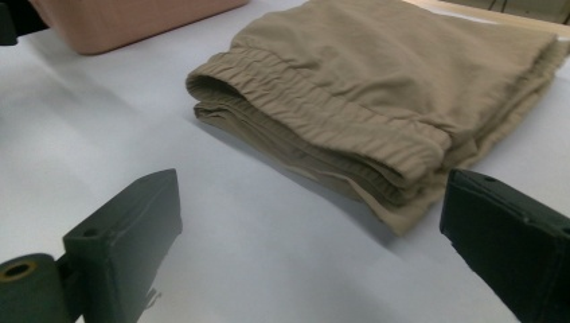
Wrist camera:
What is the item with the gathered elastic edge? A folded tan garment, probably shorts or pants
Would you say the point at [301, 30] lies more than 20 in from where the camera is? no
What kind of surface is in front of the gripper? It is a smooth, plain white surface, like a tabletop.
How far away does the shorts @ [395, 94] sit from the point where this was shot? Around 7.6 in.
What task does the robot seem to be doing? Folding or picking up clothing
